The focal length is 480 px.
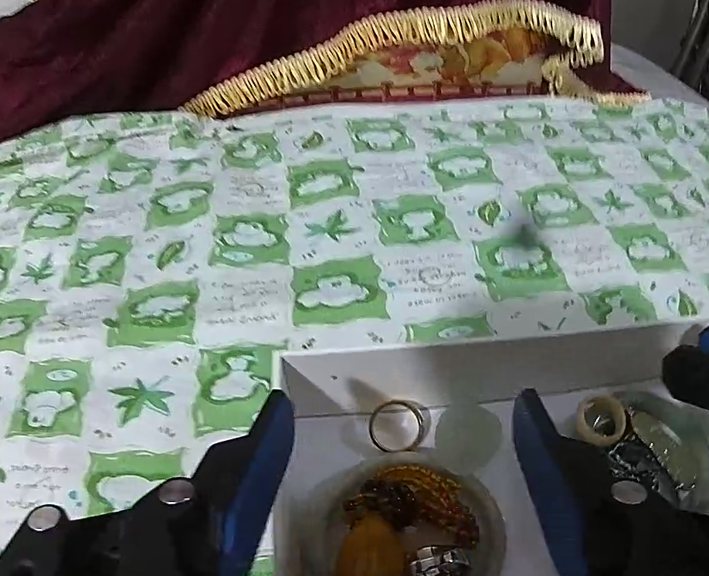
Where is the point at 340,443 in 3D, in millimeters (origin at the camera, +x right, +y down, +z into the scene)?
(-6, 61, 179)

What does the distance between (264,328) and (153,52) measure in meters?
0.240

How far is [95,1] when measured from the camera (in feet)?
0.818

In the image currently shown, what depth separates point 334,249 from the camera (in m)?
0.254

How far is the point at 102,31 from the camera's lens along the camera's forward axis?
26.8 centimetres

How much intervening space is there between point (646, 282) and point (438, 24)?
0.245m

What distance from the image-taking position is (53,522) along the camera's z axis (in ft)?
0.207

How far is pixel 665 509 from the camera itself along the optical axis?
0.063m

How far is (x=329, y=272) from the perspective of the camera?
0.243m

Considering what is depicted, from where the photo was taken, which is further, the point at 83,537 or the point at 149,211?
the point at 149,211

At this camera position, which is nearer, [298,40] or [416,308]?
[416,308]

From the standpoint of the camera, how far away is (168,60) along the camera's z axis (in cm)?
31.6

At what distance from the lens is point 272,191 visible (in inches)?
11.62

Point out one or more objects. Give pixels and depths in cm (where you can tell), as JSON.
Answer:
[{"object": "gold ring", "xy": [398, 425]}, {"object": "white box", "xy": [481, 365], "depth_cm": 16.8}, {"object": "cream ring", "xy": [602, 417]}]

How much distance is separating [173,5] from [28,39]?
4.48 inches

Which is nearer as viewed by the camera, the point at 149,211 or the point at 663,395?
the point at 663,395

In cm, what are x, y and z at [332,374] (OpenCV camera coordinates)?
(-0.8, 3.1, 16.6)

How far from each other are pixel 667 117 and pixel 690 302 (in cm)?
26.1
